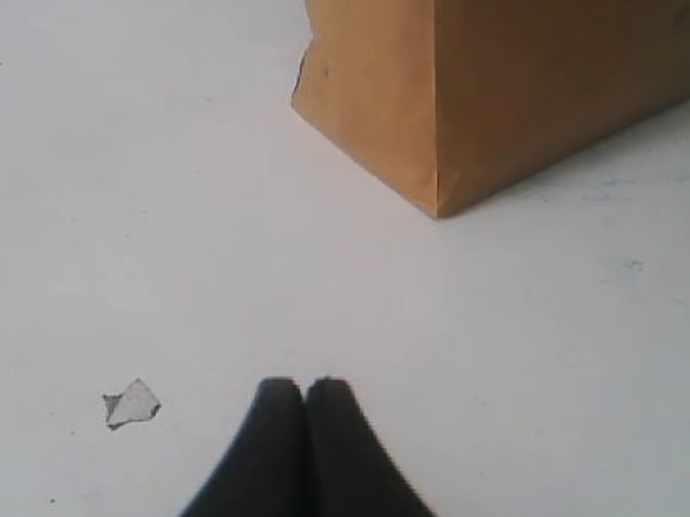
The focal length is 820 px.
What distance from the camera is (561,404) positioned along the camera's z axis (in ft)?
1.032

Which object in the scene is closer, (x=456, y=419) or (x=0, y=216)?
(x=456, y=419)

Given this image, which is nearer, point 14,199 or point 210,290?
point 210,290

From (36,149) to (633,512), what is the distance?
364 millimetres

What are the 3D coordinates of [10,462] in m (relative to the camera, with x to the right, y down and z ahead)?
(-0.122, 0.075, 0.300)

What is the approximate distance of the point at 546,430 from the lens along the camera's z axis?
1.001 feet

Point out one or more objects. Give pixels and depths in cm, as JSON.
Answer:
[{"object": "bag", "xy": [514, 5], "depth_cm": 35.2}]

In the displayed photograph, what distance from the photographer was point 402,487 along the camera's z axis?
87 millimetres

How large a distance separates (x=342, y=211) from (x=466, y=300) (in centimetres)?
8.6

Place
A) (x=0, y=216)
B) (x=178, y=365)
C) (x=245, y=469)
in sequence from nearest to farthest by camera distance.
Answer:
1. (x=245, y=469)
2. (x=178, y=365)
3. (x=0, y=216)

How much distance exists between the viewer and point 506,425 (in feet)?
1.009

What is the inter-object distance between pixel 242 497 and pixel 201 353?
10.22 inches

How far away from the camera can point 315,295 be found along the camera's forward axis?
0.365 meters

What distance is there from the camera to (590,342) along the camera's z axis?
339mm

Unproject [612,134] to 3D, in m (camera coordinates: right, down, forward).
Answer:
(0.145, -0.068, 0.457)

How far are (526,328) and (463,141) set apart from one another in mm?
91

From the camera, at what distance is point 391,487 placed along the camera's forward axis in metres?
0.088

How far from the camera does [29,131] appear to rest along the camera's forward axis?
19.12 inches
